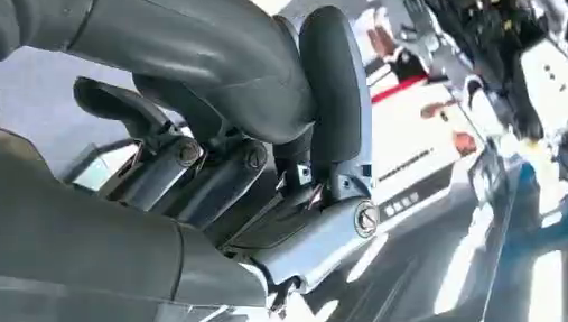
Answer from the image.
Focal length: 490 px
Question: What's the extra depth of the surface at (122, 149) beyond the surface at (527, 132)? No need to be exact.
Answer: approximately 1.6m

Question: How far does the camera sit from the surface at (558, 67)? No need to be exact.
Answer: approximately 1.9m

Question: What's the spatial distance between the surface at (527, 132) and the surface at (463, 75)? No need to be exact.
Answer: approximately 0.4m

Question: how about the surface at (499, 21), is it farther than 3m from the camera
Answer: no

Question: What's the camera's distance to the surface at (456, 1)? No need to be exact.
Answer: approximately 2.1m

Question: Can you tell how far the surface at (555, 71) is from the camera? No need to be exact.
Answer: approximately 1.9m

Question: Please report the distance between the lens and the surface at (463, 75). No need to be exact.
Answer: approximately 2.0m

